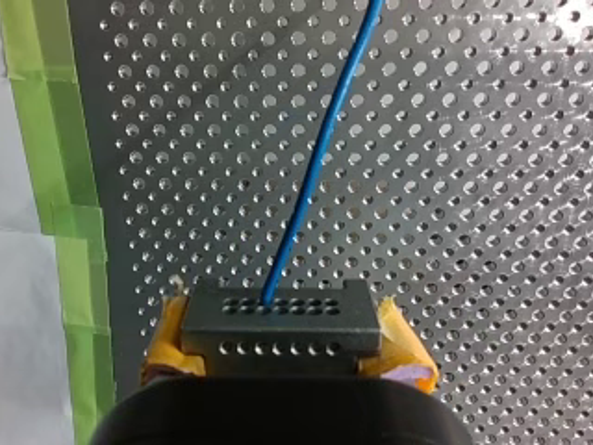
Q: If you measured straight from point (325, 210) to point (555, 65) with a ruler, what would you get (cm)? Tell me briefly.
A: The Euclidean distance from point (325, 210) to point (555, 65) measures 17.6 centimeters.
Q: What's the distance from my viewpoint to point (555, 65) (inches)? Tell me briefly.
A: Point (555, 65) is at a depth of 14.5 inches.
